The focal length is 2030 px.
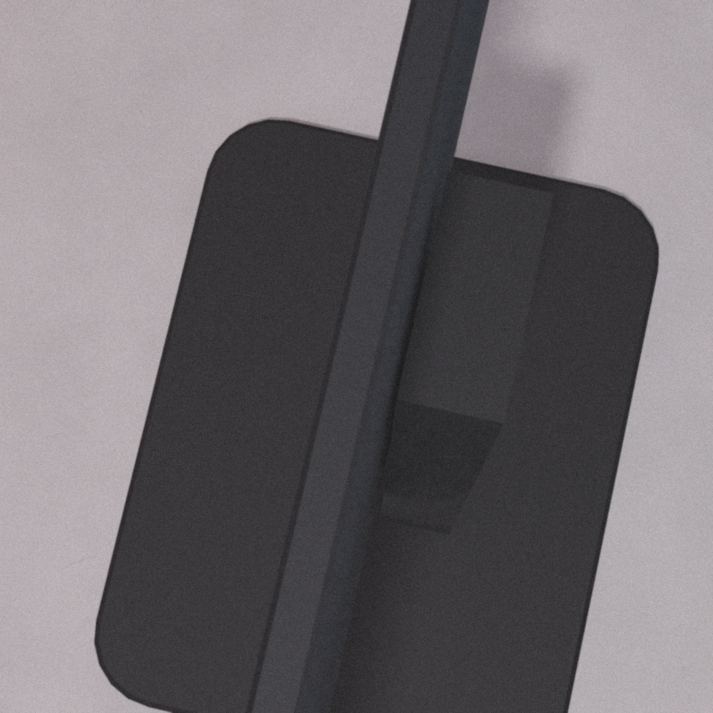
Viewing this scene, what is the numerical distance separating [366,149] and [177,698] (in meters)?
0.211

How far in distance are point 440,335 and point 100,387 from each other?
30.4 cm

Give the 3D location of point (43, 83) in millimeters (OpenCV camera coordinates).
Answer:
(-118, -103, 766)

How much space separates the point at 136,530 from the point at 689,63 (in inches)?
10.66

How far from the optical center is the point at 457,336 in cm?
46.4

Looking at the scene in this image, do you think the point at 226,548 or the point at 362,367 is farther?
the point at 226,548

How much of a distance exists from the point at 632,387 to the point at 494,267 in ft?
0.920

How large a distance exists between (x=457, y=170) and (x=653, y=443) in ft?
0.404

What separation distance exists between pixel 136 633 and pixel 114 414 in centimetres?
8.1

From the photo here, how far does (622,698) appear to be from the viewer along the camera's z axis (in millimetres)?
725

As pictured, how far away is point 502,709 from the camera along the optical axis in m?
0.715

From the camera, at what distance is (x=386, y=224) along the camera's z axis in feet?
1.024

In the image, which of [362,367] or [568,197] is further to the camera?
[568,197]

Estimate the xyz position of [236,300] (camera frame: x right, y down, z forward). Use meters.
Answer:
(-0.044, -0.020, 0.741)

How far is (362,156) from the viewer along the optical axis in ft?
2.463

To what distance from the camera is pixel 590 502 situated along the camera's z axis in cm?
72.8

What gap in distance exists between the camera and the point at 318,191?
748 millimetres

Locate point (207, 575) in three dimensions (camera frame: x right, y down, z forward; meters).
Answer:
(-0.053, 0.078, 0.723)

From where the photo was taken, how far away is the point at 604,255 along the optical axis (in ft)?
2.441

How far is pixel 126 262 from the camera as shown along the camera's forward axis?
753mm
